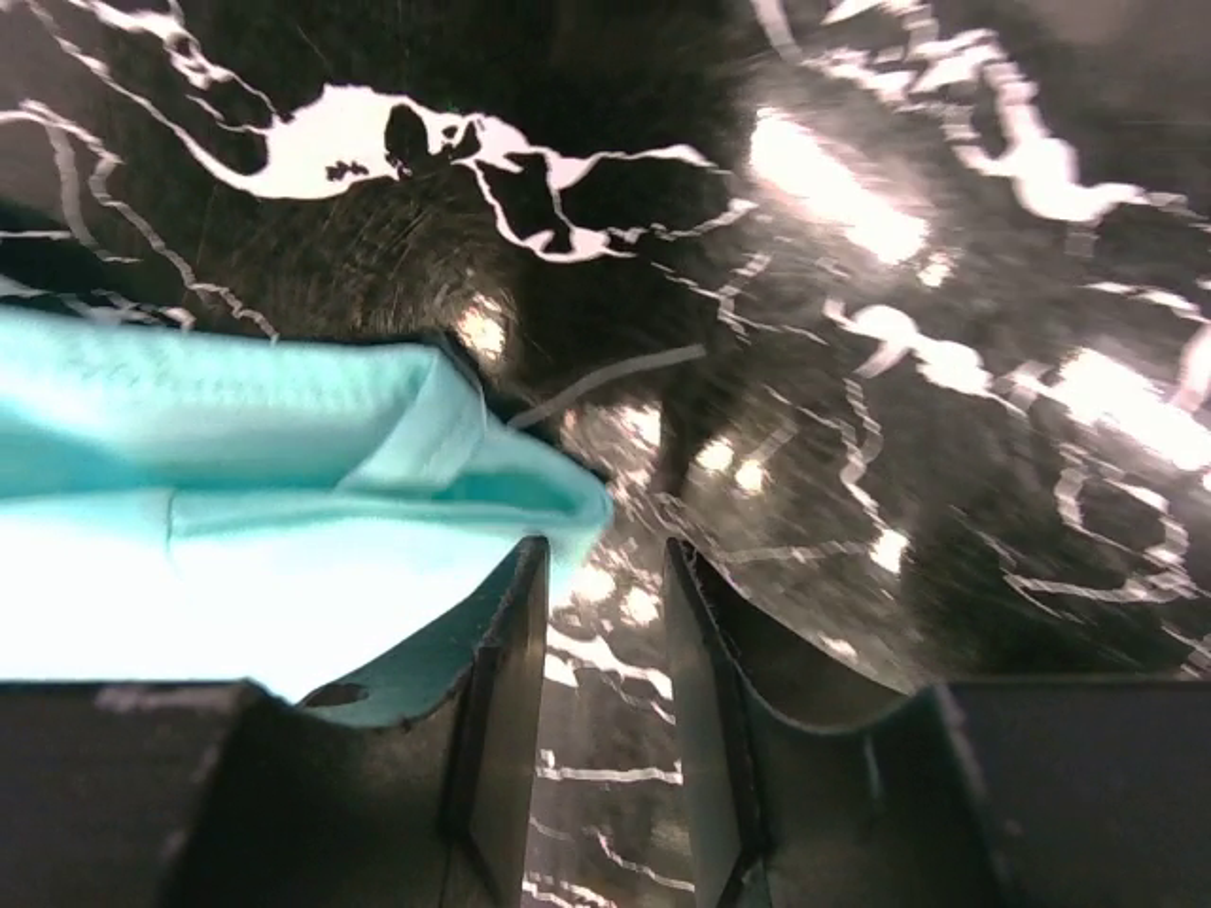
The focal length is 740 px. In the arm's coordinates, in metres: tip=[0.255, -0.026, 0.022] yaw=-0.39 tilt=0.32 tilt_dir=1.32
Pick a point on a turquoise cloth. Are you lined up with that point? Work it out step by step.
Turquoise cloth: at (262, 511)
Spot straight below the gripper: (606, 532)
Gap right in the image ≈ -0.066 m
Gap up in the image ≈ 0.013 m
Image right, in the arm's axes = (cos(yaw), sin(yaw)) = (cos(-0.39), sin(-0.39)) = (0.925, -0.380)
Image up, in the arm's axes = (-sin(yaw), cos(yaw)) = (0.380, 0.925)
Move = gap right × image right + gap up × image up = -0.066 × (0.925, -0.380) + 0.013 × (0.380, 0.925) = (-0.056, 0.037) m
New position = tip + move = (0.255, -0.026) + (-0.056, 0.037) = (0.199, 0.011) m
Distance to move = √((-0.056)² + 0.037²) = 0.067 m
Lined up (within 0.02 m)? 0.067 ≥ 0.02, so no
